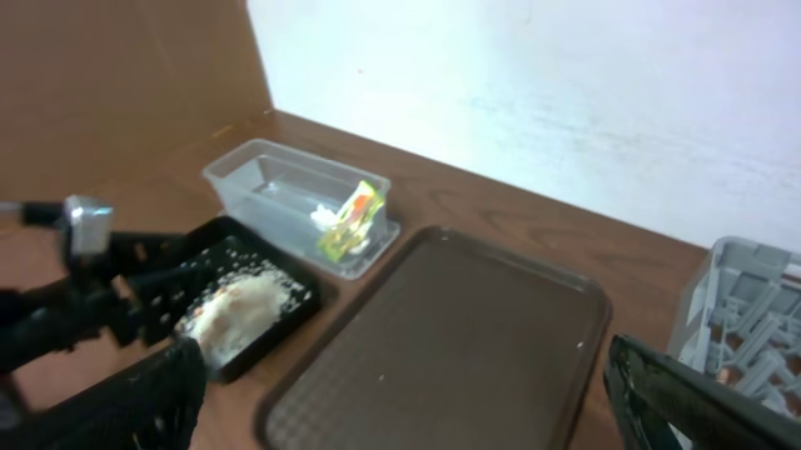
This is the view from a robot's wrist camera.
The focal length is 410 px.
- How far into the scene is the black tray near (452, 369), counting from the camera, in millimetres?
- 483mm
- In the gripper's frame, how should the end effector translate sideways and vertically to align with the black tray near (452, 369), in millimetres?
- 64mm to the right, 288mm down
